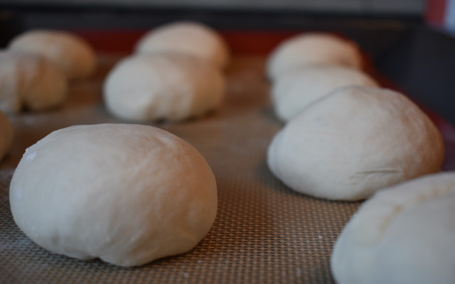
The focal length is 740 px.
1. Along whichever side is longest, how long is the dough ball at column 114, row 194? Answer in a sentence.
I'd put the dough ball at column 114, row 194 at 7.3 centimetres.
